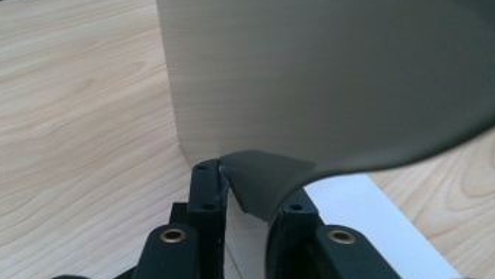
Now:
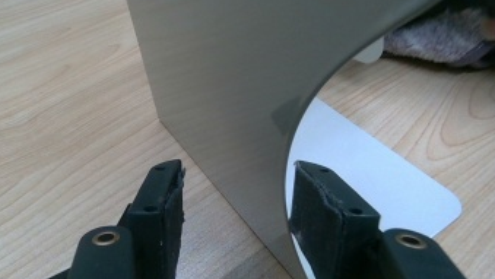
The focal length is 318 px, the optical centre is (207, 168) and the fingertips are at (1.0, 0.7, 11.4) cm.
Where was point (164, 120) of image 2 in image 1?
[183, 145]
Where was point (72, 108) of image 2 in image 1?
[92, 124]
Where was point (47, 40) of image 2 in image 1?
[73, 52]
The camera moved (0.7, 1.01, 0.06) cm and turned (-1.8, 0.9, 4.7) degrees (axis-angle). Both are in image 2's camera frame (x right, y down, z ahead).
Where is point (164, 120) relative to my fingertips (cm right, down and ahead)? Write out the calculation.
In image 1: (183, 145)
Lens distortion: small
Corrected for the turn = (183, 145) rotated by (1.8, -0.9, -4.7) degrees = (176, 137)
Shift in y = 137 − 120 = 17 px
Pixels from centre = 137 − 168 = -31 px
Depth = (focal length × move down − pixels from centre × move ahead) / shift = (318 × 1.01 − (-31) × 0.06) / 17 = (321.18 − (-1.86)) / 17 = 323.04 / 17 = 19.0 cm
Right of the camera = (x − centre x) × depth / focal length = (164 − 207) × 19.0 / 318 = -2.6 cm
Down from the camera = (y − centre y) × depth / focal length = (120 − 168) × 19.0 / 318 = -2.9 cm
Offset = (right, down, depth) − fingertips = (-2.6, -2.9, 19.0) − (1.0, 0.7, 11.4) = (-3.6, -3.6, 7.6) cm
Between the fingers? no
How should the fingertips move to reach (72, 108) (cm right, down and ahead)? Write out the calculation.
In image 1: (92, 124)
Lens distortion: small
Corrected for the turn = (92, 124) rotated by (1.8, -0.9, -4.7) degrees = (82, 123)
Shift in y = 123 − 108 = 15 px
Pixels from centre = 123 − 168 = -45 px
Depth = (focal length × move down − pixels from centre × move ahead) / shift = (318 × 1.01 − (-45) × 0.06) / 15 = (321.18 − (-2.7)) / 15 = 323.88 / 15 = 21.6 cm
Right of the camera = (x − centre x) × depth / focal length = (72 − 207) × 21.6 / 318 = -9.2 cm
Down from the camera = (y − centre y) × depth / focal length = (108 − 168) × 21.6 / 318 = -4.1 cm
Offset = (right, down, depth) − fingertips = (-9.2, -4.1, 21.6) − (1.0, 0.7, 11.4) = (-10.2, -4.8, 10.2) cm
Between the fingers? no
